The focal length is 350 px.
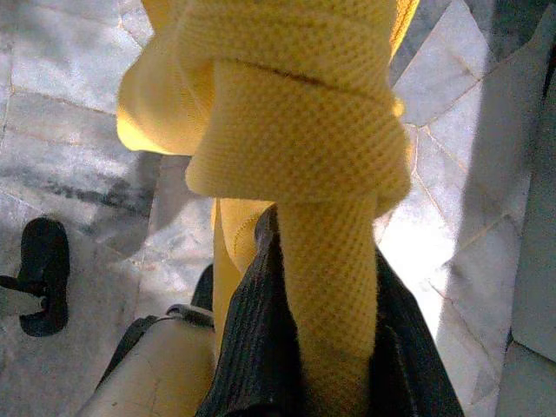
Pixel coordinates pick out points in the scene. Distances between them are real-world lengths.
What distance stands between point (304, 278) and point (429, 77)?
75.3cm

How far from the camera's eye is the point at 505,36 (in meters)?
0.715

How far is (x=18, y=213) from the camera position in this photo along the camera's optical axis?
612mm

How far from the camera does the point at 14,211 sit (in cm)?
61.1

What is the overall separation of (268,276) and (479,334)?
808mm

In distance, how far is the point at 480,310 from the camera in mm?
716

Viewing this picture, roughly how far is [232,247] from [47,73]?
67.6cm

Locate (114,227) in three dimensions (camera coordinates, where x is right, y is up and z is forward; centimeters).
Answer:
(-29.0, -4.0, 62.6)

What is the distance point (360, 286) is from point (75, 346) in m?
0.705

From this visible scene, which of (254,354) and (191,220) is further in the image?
(191,220)

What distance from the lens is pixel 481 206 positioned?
711mm

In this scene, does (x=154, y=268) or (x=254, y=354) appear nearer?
(x=254, y=354)

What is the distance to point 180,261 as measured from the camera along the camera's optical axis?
0.642 metres

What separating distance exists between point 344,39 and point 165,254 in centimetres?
63.4

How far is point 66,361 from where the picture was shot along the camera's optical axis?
2.005ft

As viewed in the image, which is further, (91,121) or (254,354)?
(91,121)

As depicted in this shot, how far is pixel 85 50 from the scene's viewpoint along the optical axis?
0.623 meters

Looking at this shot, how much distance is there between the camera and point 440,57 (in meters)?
0.699

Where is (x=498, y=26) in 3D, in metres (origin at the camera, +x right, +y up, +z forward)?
(0.448, 0.362, 0.713)

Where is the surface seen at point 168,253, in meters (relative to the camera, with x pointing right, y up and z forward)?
(-0.198, -0.088, 0.640)

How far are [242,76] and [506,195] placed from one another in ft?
2.649
